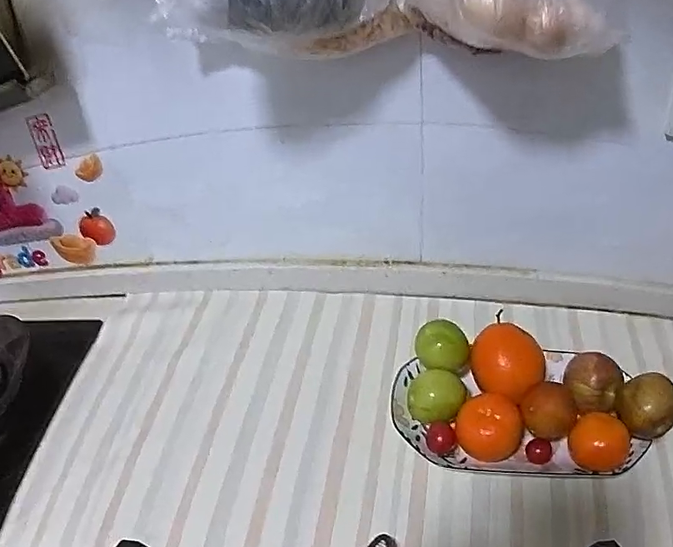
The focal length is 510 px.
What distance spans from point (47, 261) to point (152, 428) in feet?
1.268

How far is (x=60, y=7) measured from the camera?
18.39 inches

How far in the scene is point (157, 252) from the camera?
696 millimetres

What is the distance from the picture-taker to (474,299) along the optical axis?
0.640 metres

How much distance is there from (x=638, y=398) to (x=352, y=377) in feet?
0.994

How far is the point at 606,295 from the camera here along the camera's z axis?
596 millimetres

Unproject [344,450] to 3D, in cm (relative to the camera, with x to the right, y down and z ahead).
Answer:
(0.7, 17.3, 48.3)

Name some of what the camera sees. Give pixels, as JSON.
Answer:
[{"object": "oval glass dish", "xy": [404, 413]}]

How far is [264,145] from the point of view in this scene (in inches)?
22.37

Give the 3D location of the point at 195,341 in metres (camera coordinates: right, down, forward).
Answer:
(-0.179, 0.081, 0.629)

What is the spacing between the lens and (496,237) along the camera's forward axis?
595 mm

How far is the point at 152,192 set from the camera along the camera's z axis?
63.0cm

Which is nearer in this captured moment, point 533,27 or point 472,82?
point 533,27

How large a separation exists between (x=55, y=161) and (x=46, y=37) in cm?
17.8

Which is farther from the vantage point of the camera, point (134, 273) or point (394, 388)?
point (134, 273)

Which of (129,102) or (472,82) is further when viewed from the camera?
(129,102)

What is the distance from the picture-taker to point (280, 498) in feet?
1.468

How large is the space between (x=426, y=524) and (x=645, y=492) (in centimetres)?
22.7
